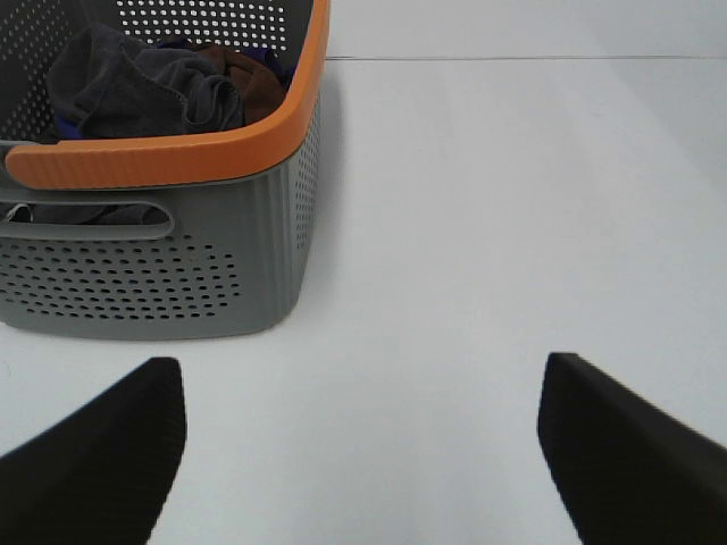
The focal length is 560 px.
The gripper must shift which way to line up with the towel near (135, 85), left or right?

left

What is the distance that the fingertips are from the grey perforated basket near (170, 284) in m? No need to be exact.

0.27 m

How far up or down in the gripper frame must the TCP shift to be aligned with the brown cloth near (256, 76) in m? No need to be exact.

up by 0.04 m

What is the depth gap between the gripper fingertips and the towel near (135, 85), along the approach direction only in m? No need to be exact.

0.36 m

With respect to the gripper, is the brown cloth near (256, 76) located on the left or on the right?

left

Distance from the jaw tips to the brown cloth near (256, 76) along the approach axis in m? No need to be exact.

0.42 m

